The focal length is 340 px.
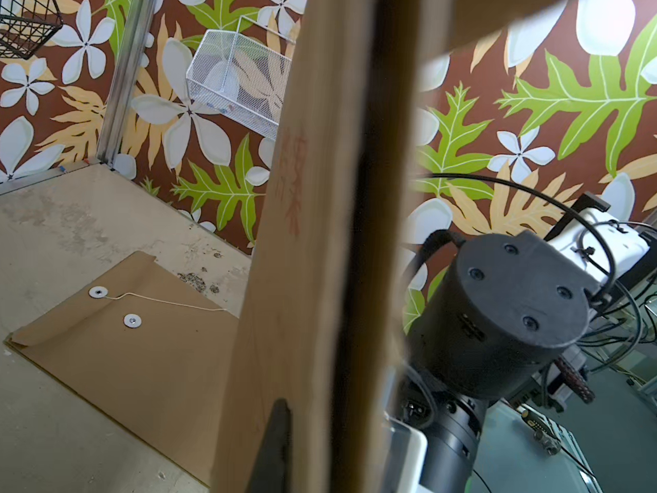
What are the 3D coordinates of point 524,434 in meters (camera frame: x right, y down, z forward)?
(0.424, 0.382, 0.827)

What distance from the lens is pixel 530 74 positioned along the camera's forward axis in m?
0.601

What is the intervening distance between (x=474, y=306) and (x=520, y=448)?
795 mm

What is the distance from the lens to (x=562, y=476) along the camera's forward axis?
789 mm

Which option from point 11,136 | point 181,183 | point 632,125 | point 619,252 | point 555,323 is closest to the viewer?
point 555,323

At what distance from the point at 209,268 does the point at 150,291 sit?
5.45 inches

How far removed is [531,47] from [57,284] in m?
0.816

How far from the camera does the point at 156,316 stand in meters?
0.522

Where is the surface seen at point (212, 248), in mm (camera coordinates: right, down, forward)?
(-251, 2, 724)

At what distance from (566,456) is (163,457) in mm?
872

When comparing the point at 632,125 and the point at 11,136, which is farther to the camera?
the point at 632,125

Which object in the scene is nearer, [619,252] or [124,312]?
[619,252]

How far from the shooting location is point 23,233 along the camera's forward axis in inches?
19.55

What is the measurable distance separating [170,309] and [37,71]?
43.2 centimetres

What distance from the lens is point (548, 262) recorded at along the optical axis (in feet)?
0.600

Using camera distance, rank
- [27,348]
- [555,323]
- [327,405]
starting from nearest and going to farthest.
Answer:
[327,405], [555,323], [27,348]

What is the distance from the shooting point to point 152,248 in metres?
0.626

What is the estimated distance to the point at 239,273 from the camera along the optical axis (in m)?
0.711

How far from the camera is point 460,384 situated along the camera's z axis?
0.622 ft

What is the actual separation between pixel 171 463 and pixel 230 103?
48.5cm

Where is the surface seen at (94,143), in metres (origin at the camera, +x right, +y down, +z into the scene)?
(-0.543, -0.224, 0.743)

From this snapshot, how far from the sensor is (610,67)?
0.583 m

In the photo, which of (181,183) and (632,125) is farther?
(181,183)
